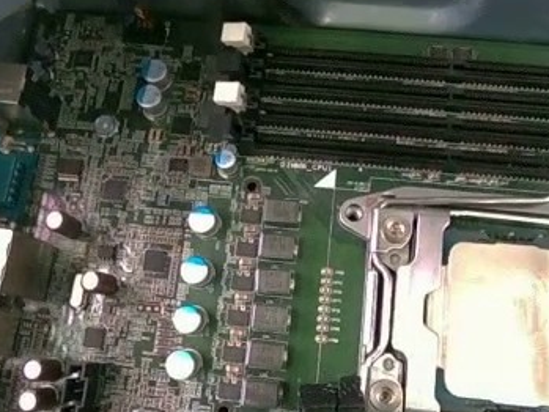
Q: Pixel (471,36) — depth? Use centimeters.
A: 20.3 centimetres.
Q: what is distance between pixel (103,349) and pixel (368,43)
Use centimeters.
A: 12.6 centimetres.
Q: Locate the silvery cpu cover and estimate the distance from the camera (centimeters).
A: (405,305), 17.8 centimetres
